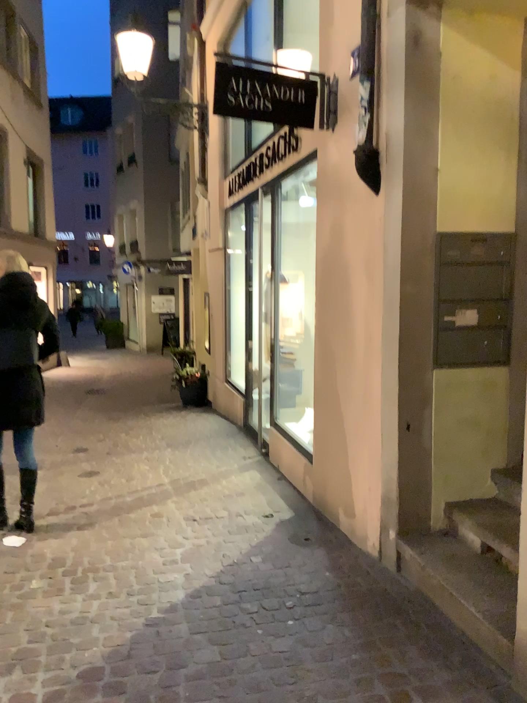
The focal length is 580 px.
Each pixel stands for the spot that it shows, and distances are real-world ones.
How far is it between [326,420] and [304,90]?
1981 mm

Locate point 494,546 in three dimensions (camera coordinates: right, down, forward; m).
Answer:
(1.02, 0.89, 2.56)

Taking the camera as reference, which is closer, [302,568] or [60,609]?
[60,609]

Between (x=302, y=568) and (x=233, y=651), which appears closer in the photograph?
(x=233, y=651)

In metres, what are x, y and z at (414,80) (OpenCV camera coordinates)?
(0.70, -1.22, 2.69)

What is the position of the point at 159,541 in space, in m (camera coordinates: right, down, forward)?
(-0.61, 1.17, 3.46)

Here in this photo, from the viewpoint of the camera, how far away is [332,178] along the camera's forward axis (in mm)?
3357

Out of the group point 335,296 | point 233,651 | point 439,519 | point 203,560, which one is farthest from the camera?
point 335,296

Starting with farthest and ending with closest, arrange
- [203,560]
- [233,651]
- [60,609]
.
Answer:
[203,560], [60,609], [233,651]

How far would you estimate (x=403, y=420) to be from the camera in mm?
2908

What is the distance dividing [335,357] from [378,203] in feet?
3.23

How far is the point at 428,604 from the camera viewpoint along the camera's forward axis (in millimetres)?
2615

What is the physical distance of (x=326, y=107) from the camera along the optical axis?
350 cm

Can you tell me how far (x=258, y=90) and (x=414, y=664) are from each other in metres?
2.95

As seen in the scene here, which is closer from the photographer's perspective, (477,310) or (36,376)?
(477,310)

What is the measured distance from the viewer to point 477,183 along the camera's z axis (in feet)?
9.24

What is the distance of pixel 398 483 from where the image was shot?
2926mm

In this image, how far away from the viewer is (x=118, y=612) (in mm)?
2650

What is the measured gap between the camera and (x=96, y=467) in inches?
195

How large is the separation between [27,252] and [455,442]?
2.83 metres

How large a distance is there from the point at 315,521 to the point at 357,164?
7.17 ft

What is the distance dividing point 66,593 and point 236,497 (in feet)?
5.26

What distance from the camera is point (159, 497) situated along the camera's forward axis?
4250mm
